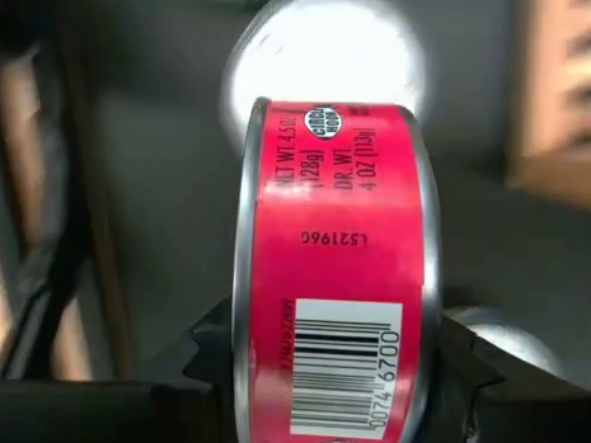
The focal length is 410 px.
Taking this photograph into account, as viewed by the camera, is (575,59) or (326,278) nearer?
(326,278)

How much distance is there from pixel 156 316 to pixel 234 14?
21.3cm

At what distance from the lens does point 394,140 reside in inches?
3.17

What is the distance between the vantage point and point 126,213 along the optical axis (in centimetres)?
28.0

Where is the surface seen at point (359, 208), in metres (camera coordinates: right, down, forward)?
(0.011, -0.002, 0.071)

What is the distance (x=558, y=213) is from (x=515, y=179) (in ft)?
0.126

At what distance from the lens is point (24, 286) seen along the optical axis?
0.226 meters

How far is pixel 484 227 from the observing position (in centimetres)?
27.0

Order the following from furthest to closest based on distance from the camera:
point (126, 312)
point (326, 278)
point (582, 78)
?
point (126, 312) > point (582, 78) > point (326, 278)

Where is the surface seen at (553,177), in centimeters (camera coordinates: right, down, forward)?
(14.0, -2.4, 23.4)

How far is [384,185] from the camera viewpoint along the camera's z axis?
7.4 centimetres

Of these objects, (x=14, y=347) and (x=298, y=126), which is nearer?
(x=298, y=126)

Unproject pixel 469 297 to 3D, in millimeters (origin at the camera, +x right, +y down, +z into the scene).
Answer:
(115, 51, 282)

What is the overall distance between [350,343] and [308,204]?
24 mm

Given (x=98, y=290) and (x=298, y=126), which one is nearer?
(x=298, y=126)

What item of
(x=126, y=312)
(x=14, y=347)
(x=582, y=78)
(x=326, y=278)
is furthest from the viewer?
(x=126, y=312)

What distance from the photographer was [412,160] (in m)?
0.078

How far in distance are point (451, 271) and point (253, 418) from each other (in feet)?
0.763

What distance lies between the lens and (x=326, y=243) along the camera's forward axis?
0.069 meters

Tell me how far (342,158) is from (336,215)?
0.49 inches

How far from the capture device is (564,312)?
27.9 centimetres

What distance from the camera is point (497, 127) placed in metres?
0.256

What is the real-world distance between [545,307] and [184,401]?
28.8 centimetres
